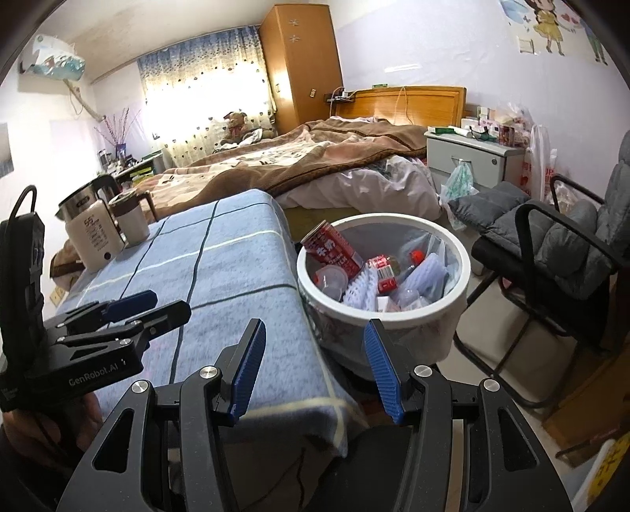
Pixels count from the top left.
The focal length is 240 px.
Give me the depth of point <272, 99>. (Unit: meters)
2.35
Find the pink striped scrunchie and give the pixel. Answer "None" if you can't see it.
None
Any red cap in view? Answer yes or no.
Yes.
What's the range from the camera to point <249, 136>? (Unit: meters)
2.41
